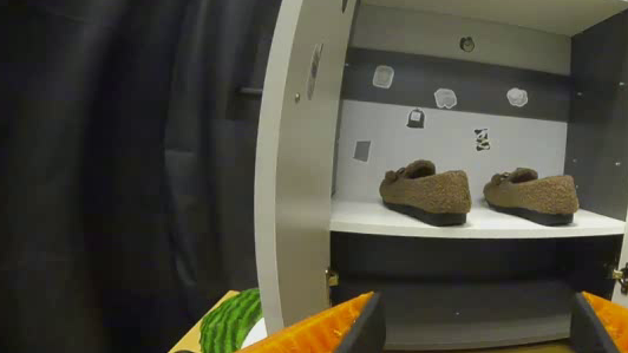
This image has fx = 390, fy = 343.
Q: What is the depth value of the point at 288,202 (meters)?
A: I'd estimate 0.267 m.
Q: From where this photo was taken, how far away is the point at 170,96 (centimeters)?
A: It's roughly 80.4 cm from the lens.
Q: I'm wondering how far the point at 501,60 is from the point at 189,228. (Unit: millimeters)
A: Roughly 807 mm in a straight line.
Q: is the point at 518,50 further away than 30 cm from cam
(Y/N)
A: Y.
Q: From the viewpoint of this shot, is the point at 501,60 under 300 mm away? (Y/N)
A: N.
